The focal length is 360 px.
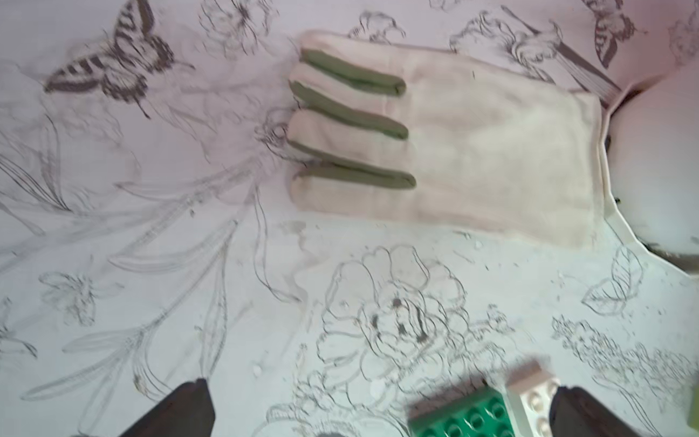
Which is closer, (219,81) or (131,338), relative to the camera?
(131,338)

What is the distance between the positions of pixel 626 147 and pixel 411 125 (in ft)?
0.562

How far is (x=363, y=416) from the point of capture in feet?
0.807

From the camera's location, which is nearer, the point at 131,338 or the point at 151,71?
the point at 131,338

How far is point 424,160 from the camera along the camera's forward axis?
26.5cm

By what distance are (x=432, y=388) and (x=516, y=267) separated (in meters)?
0.104

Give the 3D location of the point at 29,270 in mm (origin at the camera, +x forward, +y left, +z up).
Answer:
(245, 194, -29)

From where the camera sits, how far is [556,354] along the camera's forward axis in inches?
10.30

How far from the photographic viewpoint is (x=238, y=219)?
25.9 cm

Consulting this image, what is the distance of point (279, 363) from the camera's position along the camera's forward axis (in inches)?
9.74

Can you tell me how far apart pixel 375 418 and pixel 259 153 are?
187 mm

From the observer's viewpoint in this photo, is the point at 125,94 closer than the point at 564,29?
Yes

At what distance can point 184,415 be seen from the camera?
0.087 m

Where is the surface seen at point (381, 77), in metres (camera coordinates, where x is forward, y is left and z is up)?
(0.267, -0.025, 0.099)

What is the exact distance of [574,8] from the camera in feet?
1.018

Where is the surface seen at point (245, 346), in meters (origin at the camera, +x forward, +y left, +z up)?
(0.248, 0.066, -0.077)

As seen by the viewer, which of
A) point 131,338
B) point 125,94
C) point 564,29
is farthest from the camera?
point 564,29

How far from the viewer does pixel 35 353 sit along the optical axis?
0.239 meters

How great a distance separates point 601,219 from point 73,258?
37.3 centimetres

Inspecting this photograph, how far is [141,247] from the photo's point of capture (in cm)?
25.2

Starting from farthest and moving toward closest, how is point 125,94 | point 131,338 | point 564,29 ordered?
1. point 564,29
2. point 125,94
3. point 131,338

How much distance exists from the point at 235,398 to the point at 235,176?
0.135 m

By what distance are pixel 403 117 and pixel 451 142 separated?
0.041m
